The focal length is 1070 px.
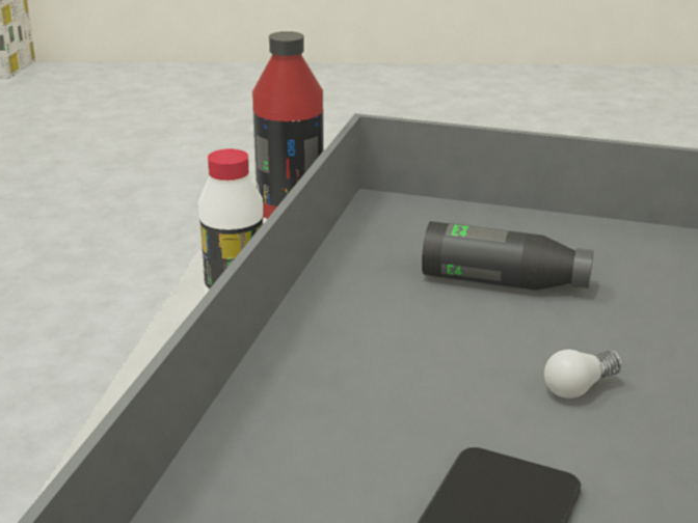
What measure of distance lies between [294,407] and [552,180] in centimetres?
37.3

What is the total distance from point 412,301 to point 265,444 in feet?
0.671

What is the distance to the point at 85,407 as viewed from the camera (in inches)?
73.78

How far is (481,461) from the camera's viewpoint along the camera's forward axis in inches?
25.05

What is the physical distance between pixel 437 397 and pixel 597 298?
189 mm

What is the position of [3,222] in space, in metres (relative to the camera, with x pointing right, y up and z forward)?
(-0.810, 0.091, 2.528)

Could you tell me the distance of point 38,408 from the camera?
187.1 centimetres

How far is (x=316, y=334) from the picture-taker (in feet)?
2.554

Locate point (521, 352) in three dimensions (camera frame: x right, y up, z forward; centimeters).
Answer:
(12.3, -6.5, 75.8)

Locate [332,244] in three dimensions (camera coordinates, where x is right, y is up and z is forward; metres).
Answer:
(-0.014, 0.015, 0.907)

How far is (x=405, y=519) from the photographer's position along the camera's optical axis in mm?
603

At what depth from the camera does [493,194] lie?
0.974 m

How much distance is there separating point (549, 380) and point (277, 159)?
1.116 feet

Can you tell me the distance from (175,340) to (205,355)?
4.7cm

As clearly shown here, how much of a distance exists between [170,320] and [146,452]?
0.664 ft

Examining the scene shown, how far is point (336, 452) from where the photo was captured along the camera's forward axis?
0.657 metres

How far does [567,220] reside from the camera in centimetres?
94.9

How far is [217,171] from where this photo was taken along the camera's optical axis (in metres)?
0.770
